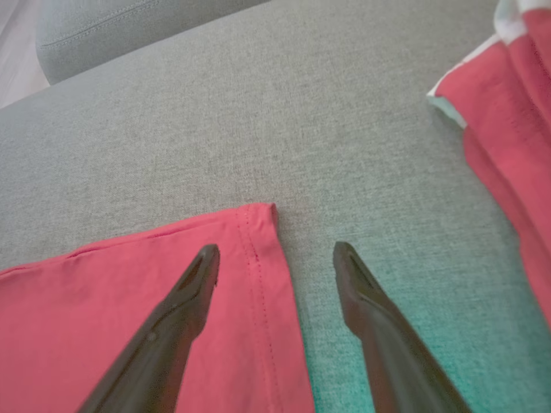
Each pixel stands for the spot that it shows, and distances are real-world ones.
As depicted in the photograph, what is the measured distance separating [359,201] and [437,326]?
0.06 meters

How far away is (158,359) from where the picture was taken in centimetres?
6.2

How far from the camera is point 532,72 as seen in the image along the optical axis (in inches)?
3.74

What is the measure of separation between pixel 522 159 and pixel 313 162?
8.1cm

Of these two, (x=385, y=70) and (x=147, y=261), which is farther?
(x=385, y=70)

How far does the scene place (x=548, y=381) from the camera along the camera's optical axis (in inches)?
3.40

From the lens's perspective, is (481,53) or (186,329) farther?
(481,53)

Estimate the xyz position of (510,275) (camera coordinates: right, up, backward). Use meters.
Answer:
(0.088, -0.026, -0.102)

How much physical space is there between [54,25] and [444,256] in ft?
1.85

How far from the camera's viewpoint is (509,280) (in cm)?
10.2

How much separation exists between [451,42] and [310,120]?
0.305 ft

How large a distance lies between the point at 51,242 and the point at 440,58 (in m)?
0.24

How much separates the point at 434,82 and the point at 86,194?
0.21 m

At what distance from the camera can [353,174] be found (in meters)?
0.14

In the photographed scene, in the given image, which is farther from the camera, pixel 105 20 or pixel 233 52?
pixel 105 20

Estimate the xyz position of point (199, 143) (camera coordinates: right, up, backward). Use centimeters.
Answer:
(-4.4, 3.7, -16.6)

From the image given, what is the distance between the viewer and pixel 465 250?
11.0cm

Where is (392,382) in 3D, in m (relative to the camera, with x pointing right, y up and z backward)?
(0.026, -0.039, -0.059)

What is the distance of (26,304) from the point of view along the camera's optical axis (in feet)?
0.46

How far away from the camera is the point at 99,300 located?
0.13 metres

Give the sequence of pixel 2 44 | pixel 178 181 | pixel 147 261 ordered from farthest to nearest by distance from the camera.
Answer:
pixel 2 44 > pixel 178 181 > pixel 147 261

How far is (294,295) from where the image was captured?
0.11 meters

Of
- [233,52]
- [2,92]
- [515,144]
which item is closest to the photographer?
[515,144]
